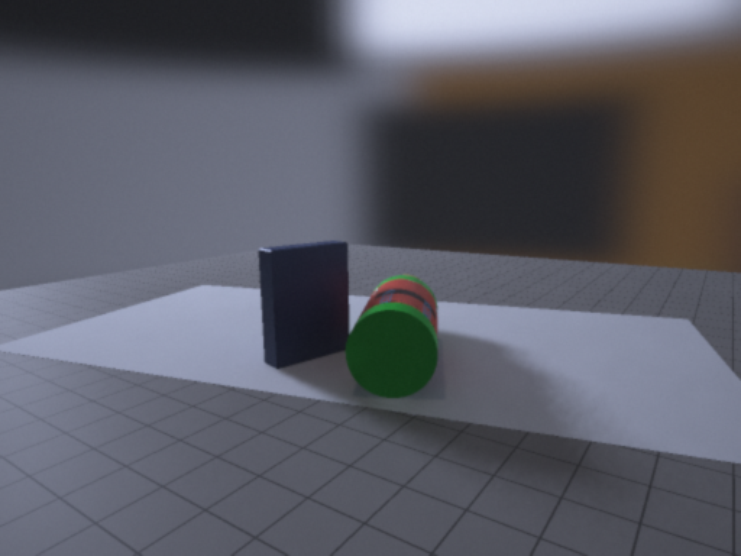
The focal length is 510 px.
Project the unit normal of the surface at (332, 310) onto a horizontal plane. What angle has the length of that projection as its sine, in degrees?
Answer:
90 deg.
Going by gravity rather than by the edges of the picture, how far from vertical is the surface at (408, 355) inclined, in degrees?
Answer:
0 deg.
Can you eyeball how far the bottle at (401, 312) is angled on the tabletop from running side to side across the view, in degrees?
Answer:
83 deg.
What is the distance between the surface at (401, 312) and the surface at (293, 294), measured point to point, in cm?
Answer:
7.4 centimetres.
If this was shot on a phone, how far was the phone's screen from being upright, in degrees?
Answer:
11 deg.
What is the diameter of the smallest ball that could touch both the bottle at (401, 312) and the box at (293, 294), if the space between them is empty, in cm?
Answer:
1.0 centimetres.
